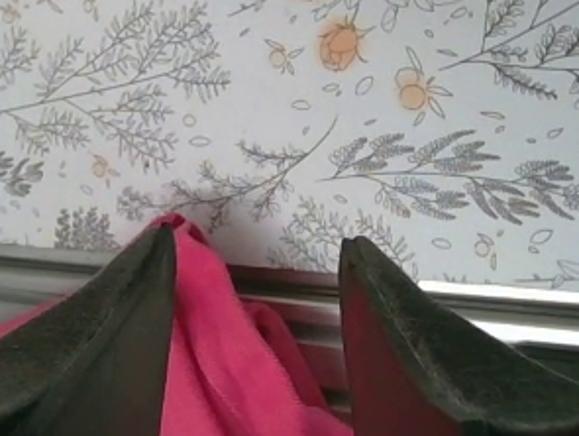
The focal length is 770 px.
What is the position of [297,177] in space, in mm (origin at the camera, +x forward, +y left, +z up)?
(346, -3, 18)

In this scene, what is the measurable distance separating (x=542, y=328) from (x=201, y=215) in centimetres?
16.1

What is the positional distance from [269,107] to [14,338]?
0.856 ft

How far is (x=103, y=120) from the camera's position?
38.9cm

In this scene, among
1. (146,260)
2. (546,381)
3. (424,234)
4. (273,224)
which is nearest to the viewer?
(546,381)

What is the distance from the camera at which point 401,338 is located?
9.4 cm

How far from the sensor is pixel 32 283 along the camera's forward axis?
0.43 metres

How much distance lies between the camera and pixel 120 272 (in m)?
0.12

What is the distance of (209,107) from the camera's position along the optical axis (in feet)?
1.18

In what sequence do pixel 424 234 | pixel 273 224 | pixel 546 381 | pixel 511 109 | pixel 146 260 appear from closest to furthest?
pixel 546 381, pixel 146 260, pixel 511 109, pixel 424 234, pixel 273 224

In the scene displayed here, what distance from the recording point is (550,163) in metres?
0.30

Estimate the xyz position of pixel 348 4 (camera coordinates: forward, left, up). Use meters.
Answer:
(0.319, -0.025, 0.090)

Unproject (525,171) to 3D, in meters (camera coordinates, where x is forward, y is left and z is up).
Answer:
(0.301, -0.091, 0.018)

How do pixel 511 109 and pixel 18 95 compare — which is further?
pixel 18 95

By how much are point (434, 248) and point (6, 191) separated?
0.24 meters

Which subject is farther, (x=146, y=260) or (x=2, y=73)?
(x=2, y=73)

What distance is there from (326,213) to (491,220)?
0.234 feet

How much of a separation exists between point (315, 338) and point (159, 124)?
126 millimetres

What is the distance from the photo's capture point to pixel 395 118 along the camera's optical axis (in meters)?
0.32

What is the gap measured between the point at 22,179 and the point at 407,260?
0.22 m

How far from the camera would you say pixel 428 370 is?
0.278ft

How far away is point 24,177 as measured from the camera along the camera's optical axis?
42.1 centimetres

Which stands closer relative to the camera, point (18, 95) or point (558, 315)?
point (558, 315)
